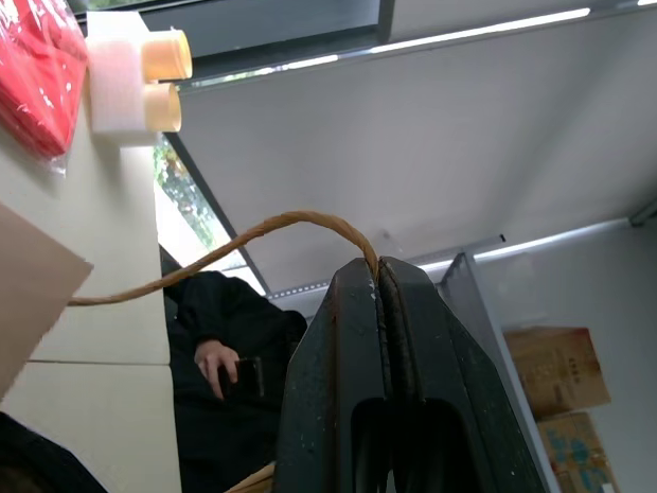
Depth to the spot at (x=42, y=11), please. Answer in a sentence.
Answer: Along the camera's viewing axis, the spot at (x=42, y=11) is 41.3 cm out.
what depth is the spot at (x=141, y=151) at
Answer in a sentence.
Answer: The distance from the camera to the spot at (x=141, y=151) comes out to 65.5 cm.
I want to know how far the spot at (x=28, y=133) is from the camera. Answer in a sentence.
Answer: In camera coordinates, the spot at (x=28, y=133) has a depth of 36.5 cm.
how far the spot at (x=141, y=151) from the spot at (x=52, y=121)
Answer in a sentence.
Answer: From the spot at (x=141, y=151) to the spot at (x=52, y=121) it is 27.6 cm.
Which one is more in the foreground, the spot at (x=52, y=45) or the spot at (x=172, y=56)? Answer in a sentence.
Answer: For the spot at (x=52, y=45) versus the spot at (x=172, y=56), closer to the camera is the spot at (x=52, y=45).
Give an estimate of the distance between the spot at (x=52, y=45) and the spot at (x=42, y=11). Answer in a sentence.
Answer: The actual distance between the spot at (x=52, y=45) and the spot at (x=42, y=11) is close to 3.4 cm.
Estimate the camera's range to the spot at (x=52, y=121). Answer in a sentence.
Answer: In camera coordinates, the spot at (x=52, y=121) has a depth of 38.4 cm.
